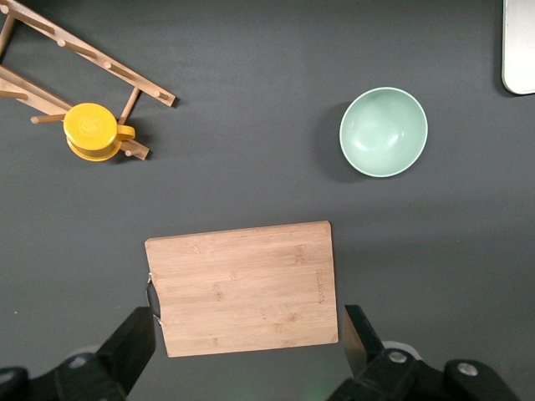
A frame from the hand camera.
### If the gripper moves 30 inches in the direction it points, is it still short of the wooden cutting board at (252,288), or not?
No

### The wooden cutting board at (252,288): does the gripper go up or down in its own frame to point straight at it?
Down

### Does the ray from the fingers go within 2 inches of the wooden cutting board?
No

